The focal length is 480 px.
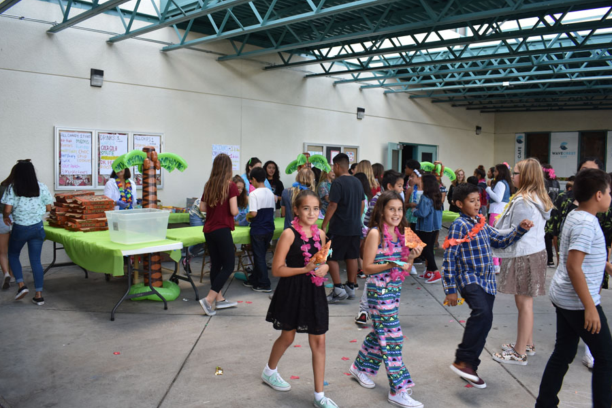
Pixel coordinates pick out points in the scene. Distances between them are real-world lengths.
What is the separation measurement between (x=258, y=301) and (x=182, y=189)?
4.18m

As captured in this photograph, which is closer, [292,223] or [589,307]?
[589,307]

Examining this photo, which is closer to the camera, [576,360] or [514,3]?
[576,360]

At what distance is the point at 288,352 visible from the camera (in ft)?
15.2

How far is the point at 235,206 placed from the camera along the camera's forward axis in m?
5.82

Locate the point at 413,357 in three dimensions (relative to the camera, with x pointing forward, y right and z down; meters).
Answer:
(4.59, 1.02, 1.45)

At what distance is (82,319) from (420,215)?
5.32m

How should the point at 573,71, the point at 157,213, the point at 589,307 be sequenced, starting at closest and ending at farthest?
the point at 589,307, the point at 157,213, the point at 573,71

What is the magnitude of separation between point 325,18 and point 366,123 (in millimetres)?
5115

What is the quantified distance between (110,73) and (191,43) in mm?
1578

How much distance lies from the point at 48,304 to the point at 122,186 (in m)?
2.51

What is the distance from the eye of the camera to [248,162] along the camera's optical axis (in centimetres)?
963

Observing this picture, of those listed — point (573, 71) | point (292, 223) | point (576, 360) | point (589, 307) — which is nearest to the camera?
point (589, 307)

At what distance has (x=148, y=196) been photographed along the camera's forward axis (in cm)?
670

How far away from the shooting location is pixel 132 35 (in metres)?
8.07

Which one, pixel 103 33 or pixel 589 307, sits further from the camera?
pixel 103 33

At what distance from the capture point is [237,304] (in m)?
6.33

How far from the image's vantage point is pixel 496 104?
17.9 meters

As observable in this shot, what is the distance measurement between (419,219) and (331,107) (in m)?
5.71

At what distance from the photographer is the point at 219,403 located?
360 cm

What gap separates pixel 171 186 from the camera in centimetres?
969

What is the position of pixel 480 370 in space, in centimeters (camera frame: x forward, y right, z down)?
(429, 153, 147)

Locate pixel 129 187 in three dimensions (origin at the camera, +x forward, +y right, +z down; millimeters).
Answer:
(8179, -3022, -280)
